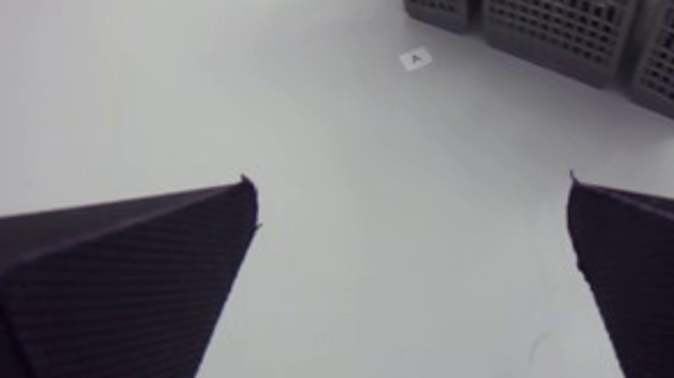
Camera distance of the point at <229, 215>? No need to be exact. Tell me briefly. Roughly 10cm from the viewpoint.
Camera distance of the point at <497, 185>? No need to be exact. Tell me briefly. Roughly 27cm from the viewpoint.
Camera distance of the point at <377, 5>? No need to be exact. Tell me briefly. Roughly 35cm from the viewpoint.
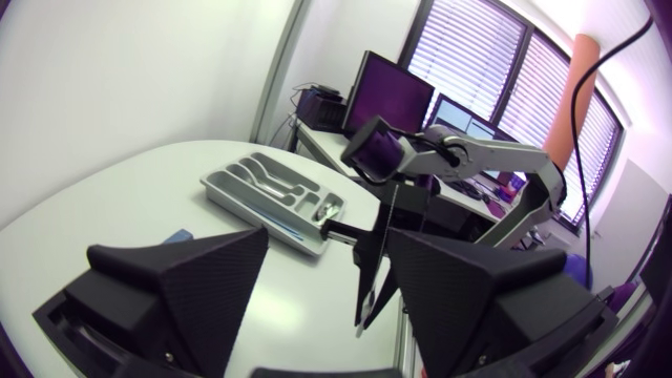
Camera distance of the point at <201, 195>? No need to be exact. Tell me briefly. Roughly 58cm from the viewpoint.
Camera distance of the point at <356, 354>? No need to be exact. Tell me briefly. Roughly 34cm from the viewpoint.
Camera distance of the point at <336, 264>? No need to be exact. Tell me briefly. Roughly 54cm from the viewpoint.
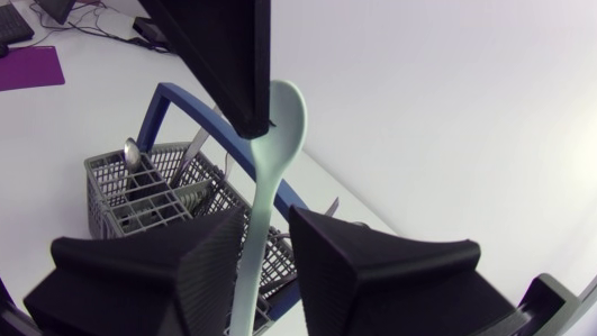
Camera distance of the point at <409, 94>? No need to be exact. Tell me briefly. Roughly 62cm from the viewpoint.
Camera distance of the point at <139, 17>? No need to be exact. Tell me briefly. Roughly 81cm from the viewpoint.
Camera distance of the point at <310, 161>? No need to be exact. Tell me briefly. Roughly 75cm from the viewpoint.
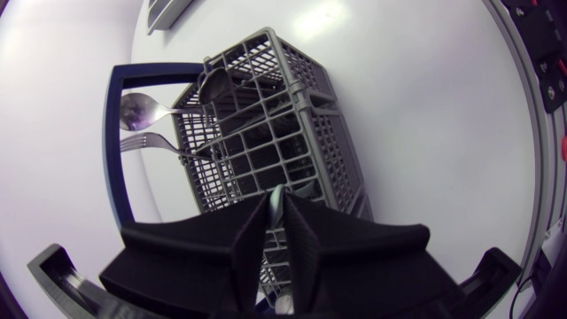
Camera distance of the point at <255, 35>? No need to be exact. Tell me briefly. Roughly 13cm from the viewpoint.
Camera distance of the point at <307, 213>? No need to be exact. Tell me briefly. Roughly 7cm from the viewpoint.
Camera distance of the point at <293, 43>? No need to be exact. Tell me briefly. Roughly 24cm from the viewpoint.
